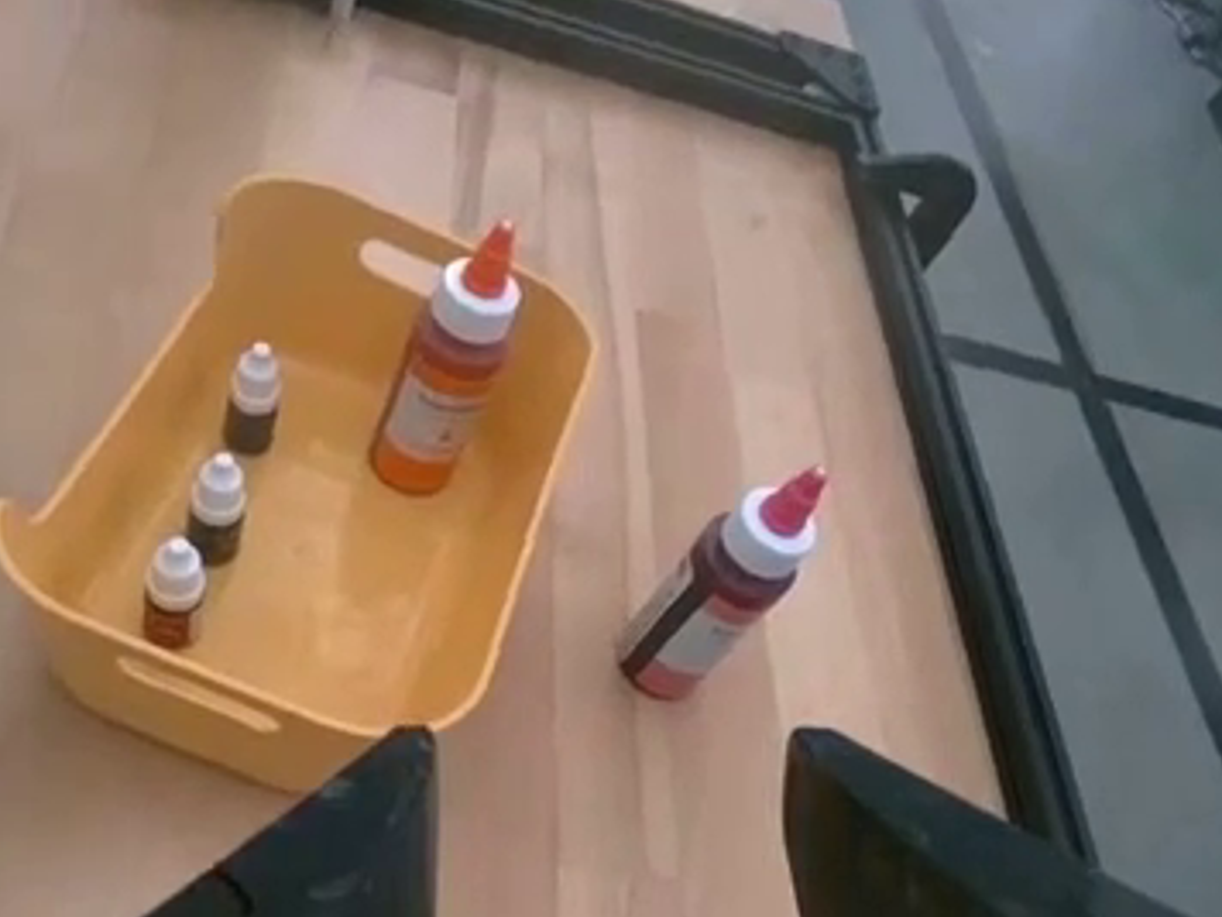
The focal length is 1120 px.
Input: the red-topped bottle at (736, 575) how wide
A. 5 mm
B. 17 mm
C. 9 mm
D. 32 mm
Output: D
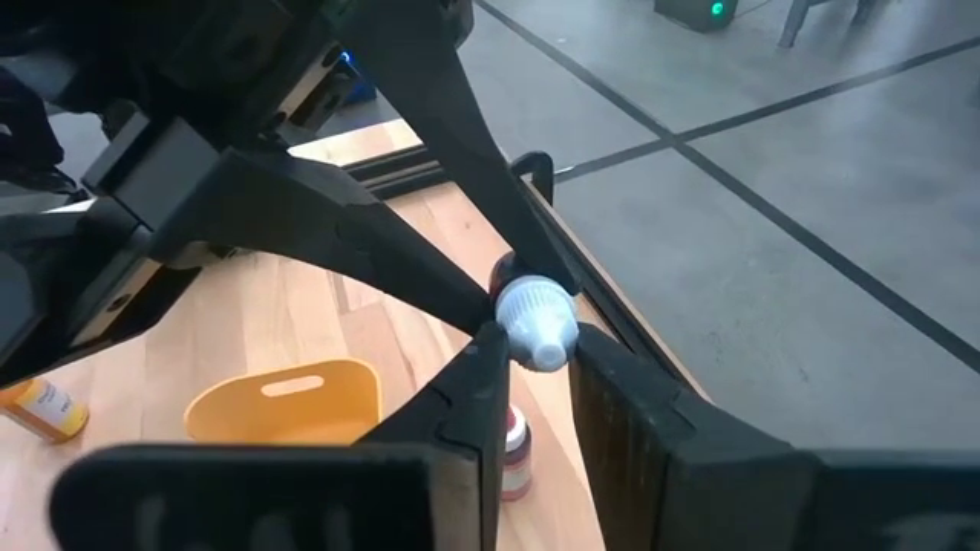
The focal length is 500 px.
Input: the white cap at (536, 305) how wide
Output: 17 mm
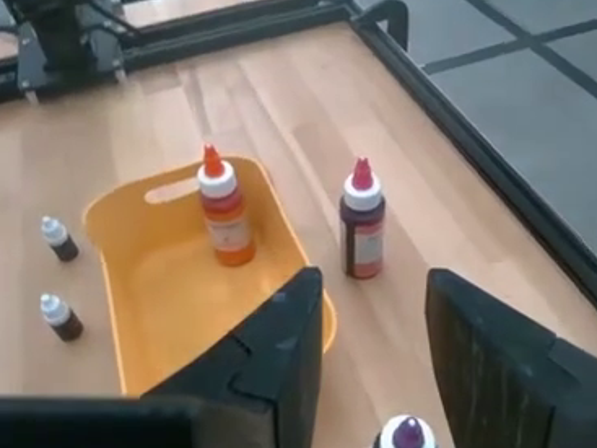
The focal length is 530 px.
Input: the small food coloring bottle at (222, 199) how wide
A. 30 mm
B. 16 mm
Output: A
